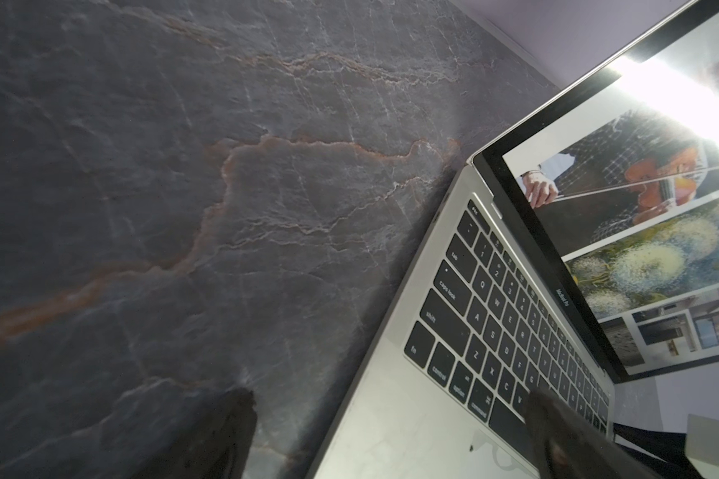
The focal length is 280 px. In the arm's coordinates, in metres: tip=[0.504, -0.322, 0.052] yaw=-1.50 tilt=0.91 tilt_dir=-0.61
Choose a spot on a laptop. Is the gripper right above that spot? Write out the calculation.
Laptop: at (595, 217)
Where the gripper would land: (337, 385)
Offset right in the picture ≈ 0.172 m
Offset up in the picture ≈ 0.087 m
Picture right, in the arm's axes = (cos(yaw), sin(yaw)) = (cos(-1.50), sin(-1.50)) = (0.071, -0.997)
Picture up, in the arm's axes = (-sin(yaw), cos(yaw)) = (0.997, 0.071)
Move = offset right × picture right + offset up × picture up = 0.172 × (0.071, -0.997) + 0.087 × (0.997, 0.071) = (0.099, -0.165) m
Target = tip + move = (0.504, -0.322) + (0.099, -0.165) = (0.603, -0.487) m
Length of the move = √(0.099² + (-0.165)²) = 0.192 m
Lined up (within 0.02 m)? 0.192 ≥ 0.02, so no
